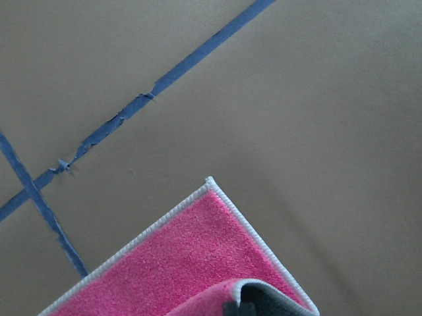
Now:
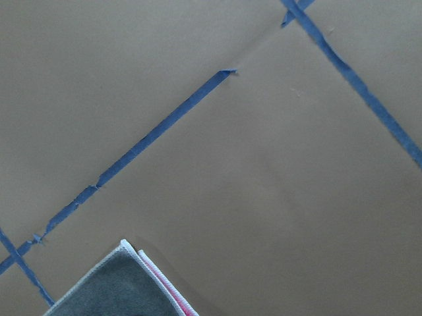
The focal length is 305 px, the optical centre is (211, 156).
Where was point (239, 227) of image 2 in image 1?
[346, 145]
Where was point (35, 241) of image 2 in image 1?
[61, 169]
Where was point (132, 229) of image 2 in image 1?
[196, 150]
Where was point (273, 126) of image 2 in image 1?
[391, 13]
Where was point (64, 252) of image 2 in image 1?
[98, 183]
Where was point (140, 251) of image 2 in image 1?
[205, 180]
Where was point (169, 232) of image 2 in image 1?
[246, 153]
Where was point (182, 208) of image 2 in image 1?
[266, 121]
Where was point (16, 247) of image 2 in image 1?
[33, 178]
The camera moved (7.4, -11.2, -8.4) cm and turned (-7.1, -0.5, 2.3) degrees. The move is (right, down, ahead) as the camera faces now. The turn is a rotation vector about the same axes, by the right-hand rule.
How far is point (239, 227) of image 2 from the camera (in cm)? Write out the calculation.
Match in image 1: (346, 145)
Lens distortion: small
Without the rotation = (346, 145) rotated by (7.1, 0.5, -2.3) degrees = (350, 101)
Disparity in y = 101 - 227 = -126 px
Pixels from centre = 101 - 156 = -55 px
Depth = (focal length × move down - pixels from centre × move ahead) / disparity = (305 × (-11.2) - (-55) × (-8.4)) / (-126) = (-3416 - 462) / (-126) = -3878 / (-126) = 30.8 cm
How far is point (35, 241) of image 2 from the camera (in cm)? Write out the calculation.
Match in image 1: (61, 169)
Lens distortion: small
Without the rotation = (61, 169) rotated by (7.1, 0.5, -2.3) degrees = (64, 137)
Disparity in y = 137 - 241 = -104 px
Pixels from centre = 137 - 156 = -19 px
Depth = (focal length × move down - pixels from centre × move ahead) / disparity = (305 × (-11.2) - (-19) × (-8.4)) / (-104) = (-3416 - 159.6) / (-104) = -3575.6 / (-104) = 34.4 cm
